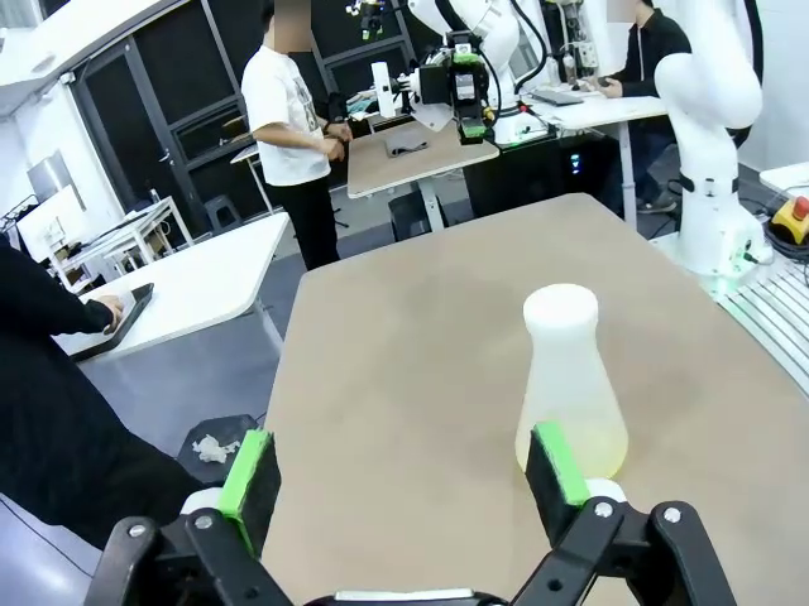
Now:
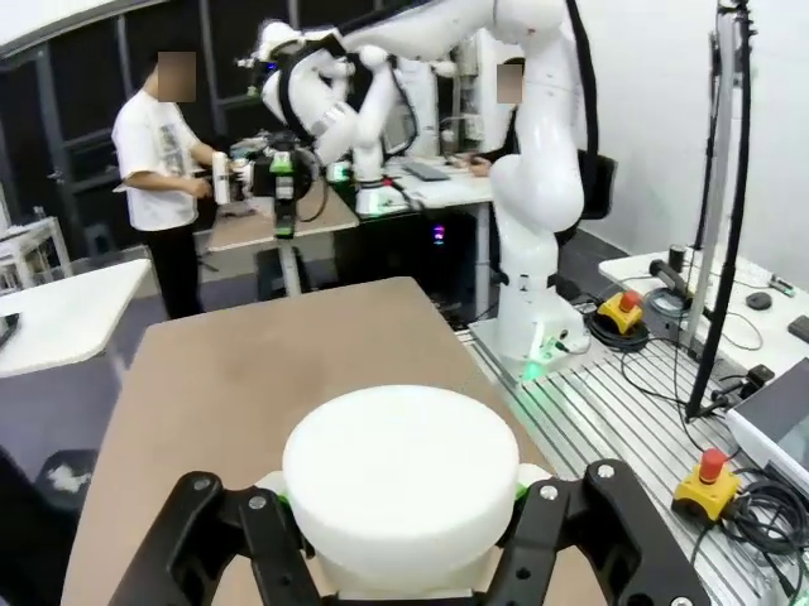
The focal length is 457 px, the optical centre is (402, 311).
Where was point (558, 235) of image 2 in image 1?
[735, 135]
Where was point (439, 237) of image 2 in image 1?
[575, 166]
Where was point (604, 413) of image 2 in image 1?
[800, 327]
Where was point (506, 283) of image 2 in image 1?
[690, 189]
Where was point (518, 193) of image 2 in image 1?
[695, 90]
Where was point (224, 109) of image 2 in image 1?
[330, 67]
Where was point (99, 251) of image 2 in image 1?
[222, 224]
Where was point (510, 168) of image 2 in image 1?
[680, 65]
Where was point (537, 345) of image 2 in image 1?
[726, 257]
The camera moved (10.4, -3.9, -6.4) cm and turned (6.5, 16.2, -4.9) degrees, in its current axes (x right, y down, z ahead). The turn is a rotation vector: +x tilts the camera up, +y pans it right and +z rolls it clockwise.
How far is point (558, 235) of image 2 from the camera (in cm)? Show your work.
In image 1: (735, 135)
Lens distortion: too large to triangulate
Depth by eye ~ 84.5 cm
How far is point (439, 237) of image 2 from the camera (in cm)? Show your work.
In image 1: (575, 166)
Lens distortion: too large to triangulate
Depth by eye ~ 284.6 cm
